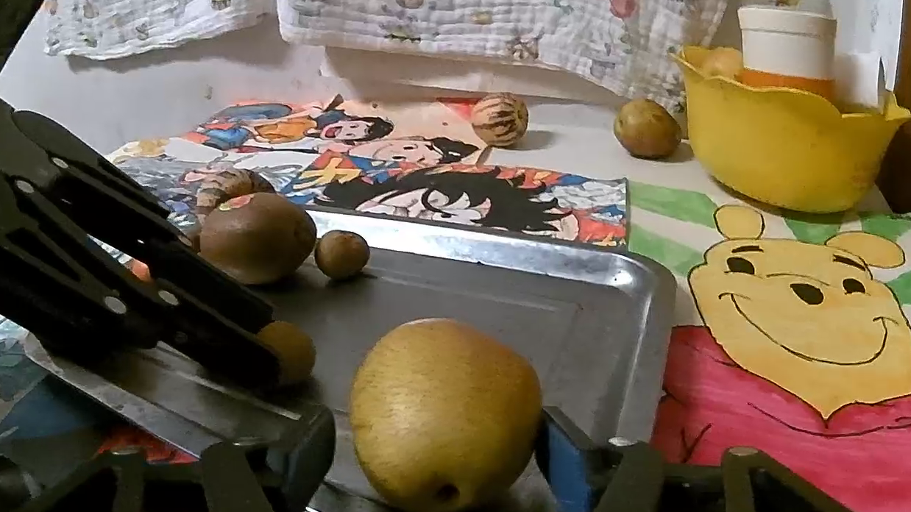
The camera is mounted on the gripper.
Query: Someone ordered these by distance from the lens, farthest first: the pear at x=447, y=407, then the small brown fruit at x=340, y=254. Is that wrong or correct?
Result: wrong
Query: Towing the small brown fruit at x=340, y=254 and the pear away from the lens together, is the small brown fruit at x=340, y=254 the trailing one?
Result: no
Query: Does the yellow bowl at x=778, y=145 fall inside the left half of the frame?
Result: no
